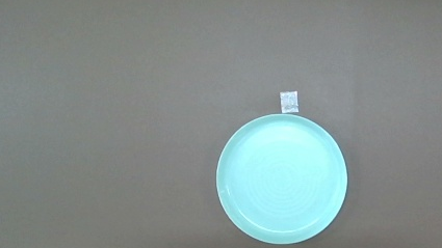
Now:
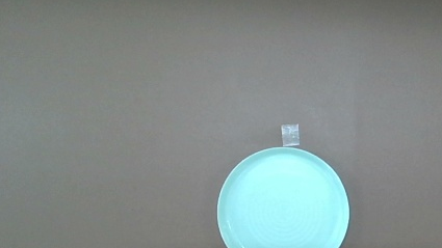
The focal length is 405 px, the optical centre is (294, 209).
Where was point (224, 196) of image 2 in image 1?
[223, 163]
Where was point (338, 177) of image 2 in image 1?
[336, 144]
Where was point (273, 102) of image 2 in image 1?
[271, 68]
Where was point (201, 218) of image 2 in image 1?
[200, 185]
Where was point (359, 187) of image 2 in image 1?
[357, 154]
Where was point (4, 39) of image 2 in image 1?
[0, 3]
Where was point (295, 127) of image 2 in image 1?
[294, 93]
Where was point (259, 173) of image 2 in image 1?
[258, 140]
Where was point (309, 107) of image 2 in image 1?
[308, 73]
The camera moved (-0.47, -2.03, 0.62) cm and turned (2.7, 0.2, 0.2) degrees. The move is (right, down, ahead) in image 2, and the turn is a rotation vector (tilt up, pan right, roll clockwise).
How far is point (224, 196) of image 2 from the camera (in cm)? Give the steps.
In image 1: (223, 163)
Lens distortion: small
With the camera's turn undone = (223, 163) rotated by (-2.7, -0.2, -0.2) degrees = (222, 182)
Shift in y = 182 - 196 = -14 px
Pixels from centre = 182 - 209 = -27 px
Depth = (focal length · move down - pixels from centre · move ahead) / shift = (405 · (-2.03) - (-27) · 0.62) / (-14) = (-822.15 - (-16.74)) / (-14) = -805.41 / (-14) = 57.5 cm
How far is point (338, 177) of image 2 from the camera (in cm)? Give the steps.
In image 1: (336, 144)
Lens distortion: small
With the camera's turn undone = (336, 144) rotated by (-2.7, -0.2, -0.2) degrees = (334, 163)
Shift in y = 163 - 177 = -14 px
Pixels from centre = 163 - 209 = -46 px
Depth = (focal length · move down - pixels from centre · move ahead) / shift = (405 · (-2.03) - (-46) · 0.62) / (-14) = (-822.15 - (-28.52)) / (-14) = -793.63 / (-14) = 56.7 cm
